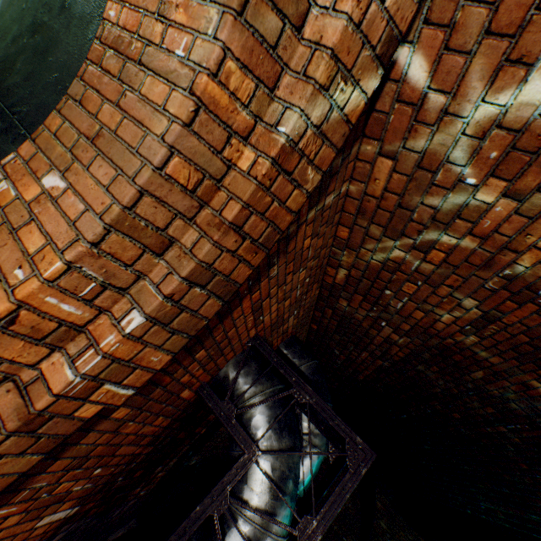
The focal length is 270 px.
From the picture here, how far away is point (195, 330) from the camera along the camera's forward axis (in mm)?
1361

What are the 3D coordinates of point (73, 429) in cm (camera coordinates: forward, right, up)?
(120, -87, -70)

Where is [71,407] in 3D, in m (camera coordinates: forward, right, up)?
(1.09, -0.80, -0.55)

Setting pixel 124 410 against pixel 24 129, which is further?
pixel 24 129

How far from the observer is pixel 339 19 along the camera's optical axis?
87 cm

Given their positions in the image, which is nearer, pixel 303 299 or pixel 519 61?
pixel 519 61

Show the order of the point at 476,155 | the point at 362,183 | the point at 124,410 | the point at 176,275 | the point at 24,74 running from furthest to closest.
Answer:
1. the point at 24,74
2. the point at 362,183
3. the point at 124,410
4. the point at 476,155
5. the point at 176,275

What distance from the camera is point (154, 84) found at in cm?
92

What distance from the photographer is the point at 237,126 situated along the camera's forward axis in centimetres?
98

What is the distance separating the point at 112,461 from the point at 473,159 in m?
3.01

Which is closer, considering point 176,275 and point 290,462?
point 176,275

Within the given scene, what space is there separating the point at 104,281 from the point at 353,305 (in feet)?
8.78

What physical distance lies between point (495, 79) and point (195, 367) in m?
2.33

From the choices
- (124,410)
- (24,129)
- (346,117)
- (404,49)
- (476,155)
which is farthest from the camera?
(24,129)

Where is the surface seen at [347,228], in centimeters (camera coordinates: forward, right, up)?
(229, 65, 35)

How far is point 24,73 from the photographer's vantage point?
2.83 metres

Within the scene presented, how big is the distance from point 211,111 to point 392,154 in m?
1.21

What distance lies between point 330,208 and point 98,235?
5.12 feet

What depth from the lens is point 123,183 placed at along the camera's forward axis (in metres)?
0.89

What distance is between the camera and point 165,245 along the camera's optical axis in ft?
3.52

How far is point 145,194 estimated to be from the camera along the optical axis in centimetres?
90

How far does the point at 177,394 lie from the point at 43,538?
1.33m

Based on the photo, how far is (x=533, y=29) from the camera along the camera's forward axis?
1.01 m
